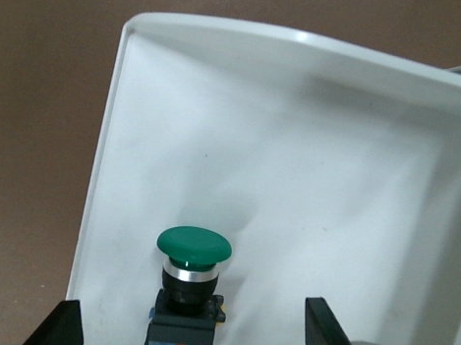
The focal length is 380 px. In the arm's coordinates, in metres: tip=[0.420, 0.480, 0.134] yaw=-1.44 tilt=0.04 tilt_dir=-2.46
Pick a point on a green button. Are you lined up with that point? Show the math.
Green button: at (194, 299)
Where the gripper would land: (194, 283)
Error right in the image ~ -0.001 m
Error up in the image ~ -0.009 m
Image right, in the arm's axes = (cos(yaw), sin(yaw)) = (cos(-1.44), sin(-1.44)) = (0.130, -0.991)
Image up, in the arm's axes = (-sin(yaw), cos(yaw)) = (0.991, 0.130)
Move = error right * image right + error up * image up = -0.001 * (0.130, -0.991) + (-0.009) * (0.991, 0.130) = (-0.009, 0.000) m
Target = tip + move = (0.420, 0.480) + (-0.009, 0.000) = (0.411, 0.480) m
Length of the move = sqrt((-0.009)**2 + 0.000**2) = 0.009 m
Lined up (within 0.02 m)? 0.009 < 0.02, so yes
